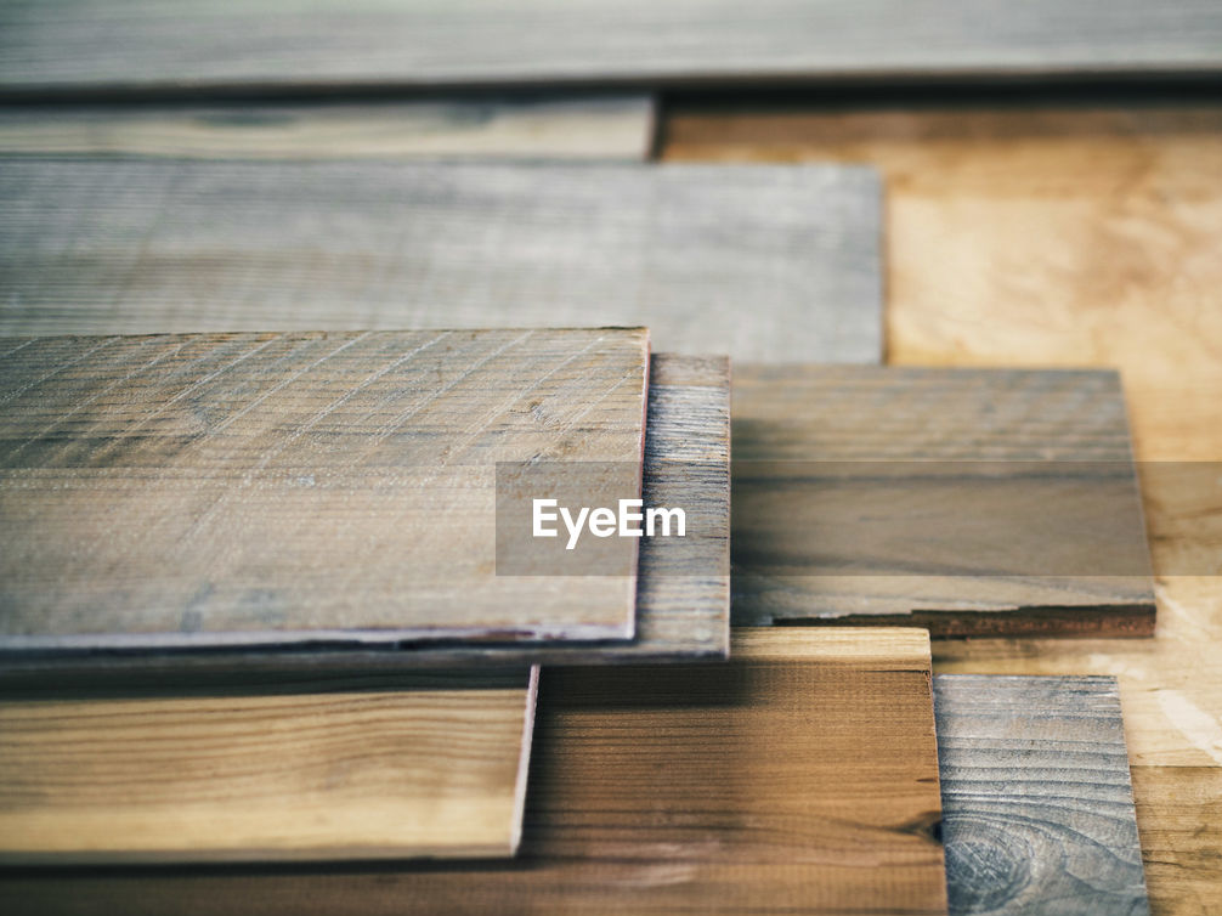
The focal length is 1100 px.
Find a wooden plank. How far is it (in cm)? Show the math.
Pixel: (935, 499)
Endpoints: (734, 481), (1141, 521)
Apparent size = sqrt((1141 - 734)^2 + (521 - 481)^2) = 409 px
True size ≈ 17.0 cm
Distance = focal length * true size / apparent size = 1100 * 17.0 / 409 = 45.7 cm
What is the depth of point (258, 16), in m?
0.618
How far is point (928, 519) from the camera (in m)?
0.454
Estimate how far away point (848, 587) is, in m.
0.440
